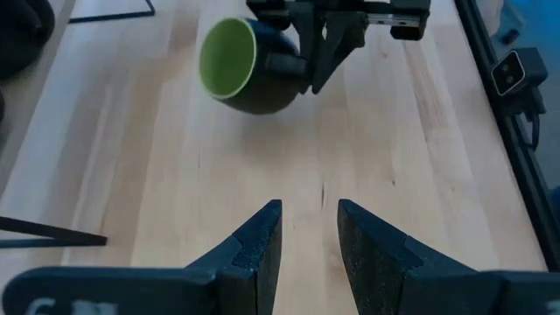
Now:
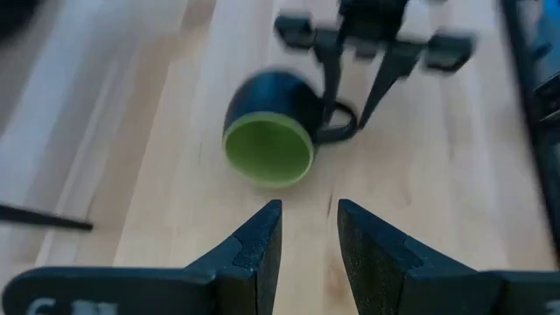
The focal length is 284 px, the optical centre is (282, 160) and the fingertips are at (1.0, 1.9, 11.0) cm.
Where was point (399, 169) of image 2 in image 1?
[381, 153]
